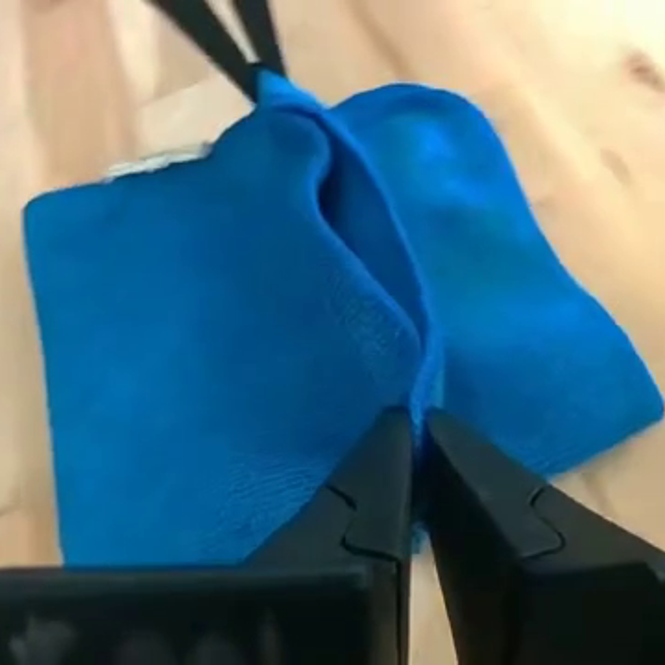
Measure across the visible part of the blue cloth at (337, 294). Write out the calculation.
Actual span ≈ 15.4 cm
Opposite edges: (46, 375), (541, 238)
Span in pixels = √((541 − 46)² + (375 − 238)²) = 514 px
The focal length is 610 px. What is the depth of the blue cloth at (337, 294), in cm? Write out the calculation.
Depth = focal length × actual span ÷ span in pixels = 610 × 15.4 ÷ 514 = 18.3 cm
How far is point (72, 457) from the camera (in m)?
0.17
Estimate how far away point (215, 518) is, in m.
0.15
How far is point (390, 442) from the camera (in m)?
0.09
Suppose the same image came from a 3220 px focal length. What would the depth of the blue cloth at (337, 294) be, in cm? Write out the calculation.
Depth = focal length × actual span ÷ span in pixels = 3220 × 15.4 ÷ 514 = 96.5 cm
